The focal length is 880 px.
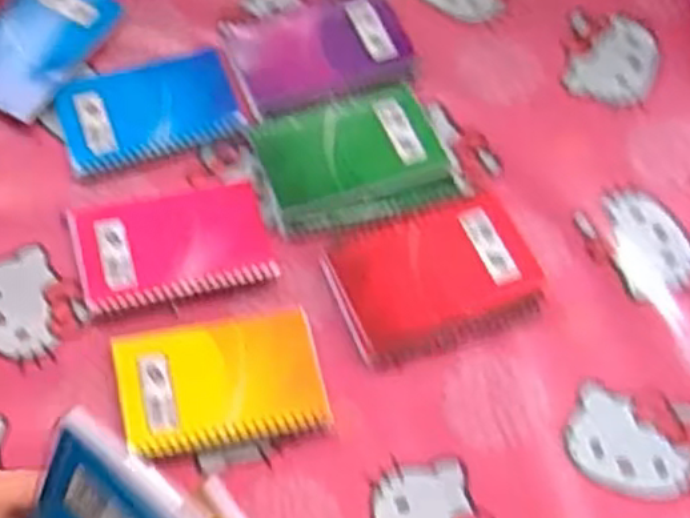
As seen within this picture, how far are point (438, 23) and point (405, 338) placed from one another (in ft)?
0.896

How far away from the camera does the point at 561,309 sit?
62.4cm

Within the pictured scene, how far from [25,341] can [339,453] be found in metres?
0.221

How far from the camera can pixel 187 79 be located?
2.196ft

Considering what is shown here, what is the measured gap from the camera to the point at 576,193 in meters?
0.670

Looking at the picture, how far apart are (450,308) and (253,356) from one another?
13.6 cm

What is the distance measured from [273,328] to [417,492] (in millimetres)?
140

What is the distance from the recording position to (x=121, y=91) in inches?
26.10

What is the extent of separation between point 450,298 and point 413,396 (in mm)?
72

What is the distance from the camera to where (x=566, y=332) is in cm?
61.7

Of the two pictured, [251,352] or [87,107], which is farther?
[87,107]

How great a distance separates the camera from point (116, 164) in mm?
647

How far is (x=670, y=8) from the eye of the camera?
0.761 metres

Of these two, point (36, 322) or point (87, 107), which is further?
point (87, 107)

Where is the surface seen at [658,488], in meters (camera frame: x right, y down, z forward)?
(0.193, 0.145, 0.583)

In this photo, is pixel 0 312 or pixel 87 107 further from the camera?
pixel 87 107

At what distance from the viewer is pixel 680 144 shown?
27.71 inches

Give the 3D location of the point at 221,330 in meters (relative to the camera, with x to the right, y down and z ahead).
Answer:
(-0.083, 0.049, 0.584)

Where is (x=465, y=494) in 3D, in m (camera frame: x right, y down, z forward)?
(0.074, 0.149, 0.562)

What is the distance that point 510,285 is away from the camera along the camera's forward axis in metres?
0.620
